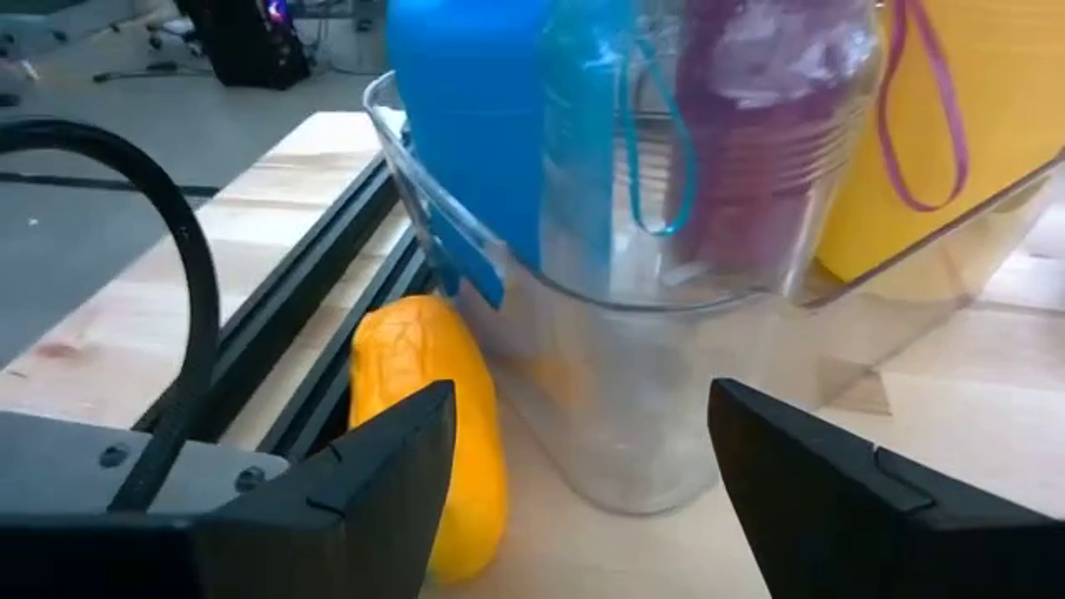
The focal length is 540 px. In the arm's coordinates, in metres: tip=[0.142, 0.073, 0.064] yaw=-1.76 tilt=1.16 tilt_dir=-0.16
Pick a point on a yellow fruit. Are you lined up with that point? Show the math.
Yellow fruit: at (416, 350)
Where the gripper would land if it went straight down: (591, 565)
Offset right in the image ≈ -0.054 m
Offset up in the image ≈ 0.053 m
Image right, in the arm's axes = (cos(yaw), sin(yaw)) = (cos(-1.76), sin(-1.76)) = (-0.188, -0.982)
Image up, in the arm's axes = (-sin(yaw), cos(yaw)) = (0.982, -0.188)
Move = offset right × image right + offset up × image up = -0.054 × (-0.188, -0.982) + 0.053 × (0.982, -0.188) = (0.062, 0.043) m
New position = tip + move = (0.142, 0.073) + (0.062, 0.043) = (0.204, 0.116) m
Distance to move = √(0.062² + 0.043²) = 0.075 m
Lined up (within 0.02 m)? 0.075 ≥ 0.02, so no
